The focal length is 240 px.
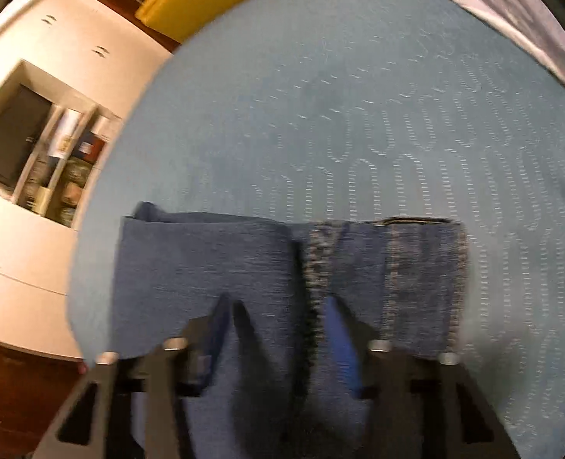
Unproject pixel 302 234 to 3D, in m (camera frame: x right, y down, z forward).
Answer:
(0.013, 0.004, 0.158)

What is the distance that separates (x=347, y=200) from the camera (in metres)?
0.155

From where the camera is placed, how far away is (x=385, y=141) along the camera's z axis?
15.7 centimetres

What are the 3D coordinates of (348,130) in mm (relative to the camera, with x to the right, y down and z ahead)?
(54, -81, 178)

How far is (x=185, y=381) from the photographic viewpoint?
61 mm

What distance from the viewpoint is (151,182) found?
331 mm

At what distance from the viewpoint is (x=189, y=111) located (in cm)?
37.3

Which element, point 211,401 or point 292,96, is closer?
point 211,401

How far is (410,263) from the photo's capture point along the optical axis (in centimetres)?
11.7

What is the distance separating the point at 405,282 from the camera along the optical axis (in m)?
0.116

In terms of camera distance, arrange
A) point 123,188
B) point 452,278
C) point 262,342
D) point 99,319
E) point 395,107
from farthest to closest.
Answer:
point 123,188
point 99,319
point 395,107
point 262,342
point 452,278

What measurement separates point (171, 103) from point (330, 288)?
0.559 meters

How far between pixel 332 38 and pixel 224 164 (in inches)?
9.58

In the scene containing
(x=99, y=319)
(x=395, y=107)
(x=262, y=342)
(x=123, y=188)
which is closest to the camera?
(x=262, y=342)

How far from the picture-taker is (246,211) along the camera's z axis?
19.6 centimetres

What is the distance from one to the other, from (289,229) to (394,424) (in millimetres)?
133

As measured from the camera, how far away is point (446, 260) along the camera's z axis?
10.6 cm

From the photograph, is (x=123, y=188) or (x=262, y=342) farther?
(x=123, y=188)

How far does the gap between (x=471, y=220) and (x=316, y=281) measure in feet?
0.342

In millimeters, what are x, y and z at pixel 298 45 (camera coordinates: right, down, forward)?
(26, -280, 285)

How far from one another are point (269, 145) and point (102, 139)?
1962 mm

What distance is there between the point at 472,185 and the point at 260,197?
6.31 inches

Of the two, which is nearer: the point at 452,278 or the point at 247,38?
the point at 452,278
